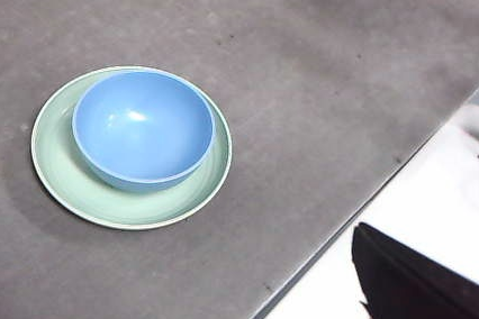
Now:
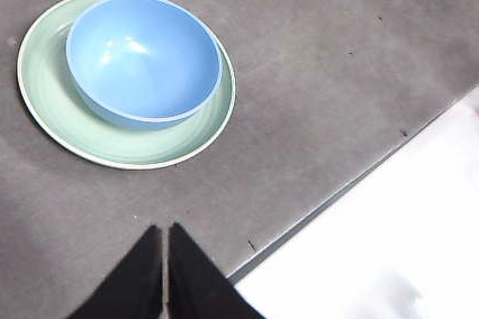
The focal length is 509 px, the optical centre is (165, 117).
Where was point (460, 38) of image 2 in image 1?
[438, 64]
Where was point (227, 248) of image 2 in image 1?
[245, 293]
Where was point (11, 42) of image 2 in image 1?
[24, 127]
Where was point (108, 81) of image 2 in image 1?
[114, 151]
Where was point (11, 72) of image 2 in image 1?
[27, 155]
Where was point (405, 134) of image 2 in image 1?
[398, 160]
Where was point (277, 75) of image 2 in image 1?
[269, 123]
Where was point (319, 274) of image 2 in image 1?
[336, 306]
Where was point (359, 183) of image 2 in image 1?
[361, 214]
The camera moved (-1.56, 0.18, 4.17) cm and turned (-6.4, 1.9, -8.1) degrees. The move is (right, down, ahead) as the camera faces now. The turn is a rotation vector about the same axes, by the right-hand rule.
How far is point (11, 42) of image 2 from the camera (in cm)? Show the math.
In image 1: (24, 127)
Lens distortion: small
With the camera's turn undone = (24, 127) rotated by (6.4, -1.9, 8.1) degrees = (9, 48)
Disparity in y = 48 - 42 = 6 px, too small to triangulate
Depth by eye ≈ 48.7 cm
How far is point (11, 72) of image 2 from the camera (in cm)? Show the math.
In image 1: (27, 155)
Lens distortion: small
With the camera's turn undone = (27, 155) rotated by (6.4, -1.9, 8.1) degrees = (9, 77)
Disparity in y = 77 - 72 = 5 px, too small to triangulate
Depth by eye ≈ 47.0 cm
